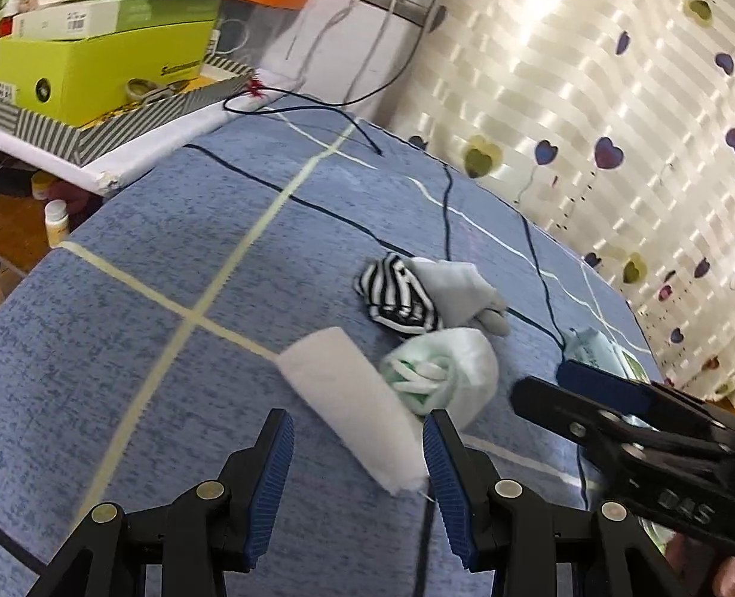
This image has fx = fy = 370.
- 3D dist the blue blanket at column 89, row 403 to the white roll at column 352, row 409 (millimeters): 136
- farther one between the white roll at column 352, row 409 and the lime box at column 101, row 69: lime box
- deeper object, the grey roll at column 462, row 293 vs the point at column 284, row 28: point at column 284, row 28
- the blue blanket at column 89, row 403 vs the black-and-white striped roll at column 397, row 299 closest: blue blanket
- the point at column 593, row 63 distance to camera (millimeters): 430
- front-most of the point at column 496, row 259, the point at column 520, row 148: point at column 496, row 259
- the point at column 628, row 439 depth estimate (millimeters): 101
